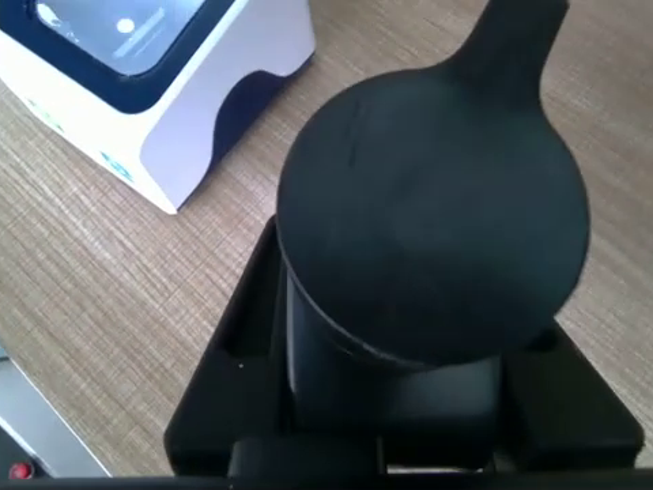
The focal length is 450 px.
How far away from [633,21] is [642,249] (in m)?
0.12

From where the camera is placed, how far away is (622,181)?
0.649ft

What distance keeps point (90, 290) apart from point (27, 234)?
0.143 feet

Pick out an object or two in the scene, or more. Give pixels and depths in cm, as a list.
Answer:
- scanner [140, 82]: 16.2 cm

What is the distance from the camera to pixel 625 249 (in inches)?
7.49

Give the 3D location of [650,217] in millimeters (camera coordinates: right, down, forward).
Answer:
(144, -12, 193)

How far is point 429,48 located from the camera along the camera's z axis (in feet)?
0.73

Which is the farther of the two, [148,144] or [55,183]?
[55,183]

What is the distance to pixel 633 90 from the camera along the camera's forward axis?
20.8 cm

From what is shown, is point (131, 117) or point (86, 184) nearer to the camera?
point (131, 117)

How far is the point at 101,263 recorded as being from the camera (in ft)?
0.66

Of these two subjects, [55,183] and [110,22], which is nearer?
[110,22]

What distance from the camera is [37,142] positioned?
219 millimetres

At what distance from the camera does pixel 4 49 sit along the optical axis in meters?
0.16

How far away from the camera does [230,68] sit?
18.0 cm

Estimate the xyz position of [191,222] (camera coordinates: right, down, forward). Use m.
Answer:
(-0.063, -0.010, 0.205)

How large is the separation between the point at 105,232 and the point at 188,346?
6.8 cm

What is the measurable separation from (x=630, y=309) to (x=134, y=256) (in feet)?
0.71
